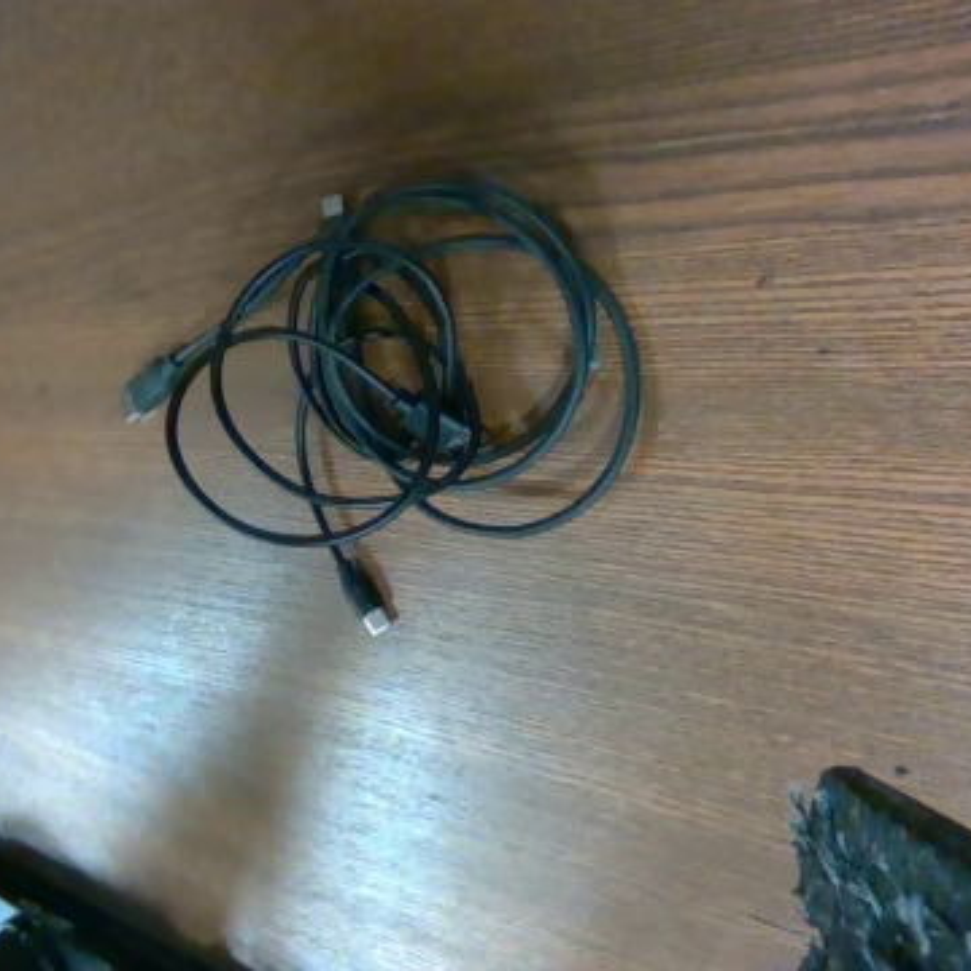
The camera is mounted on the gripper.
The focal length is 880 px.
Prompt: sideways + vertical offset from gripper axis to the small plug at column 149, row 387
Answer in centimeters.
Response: Left: 10.3 cm, then down: 4.4 cm.

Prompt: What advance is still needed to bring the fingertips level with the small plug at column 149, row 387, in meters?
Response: Approx. 0.278 m.

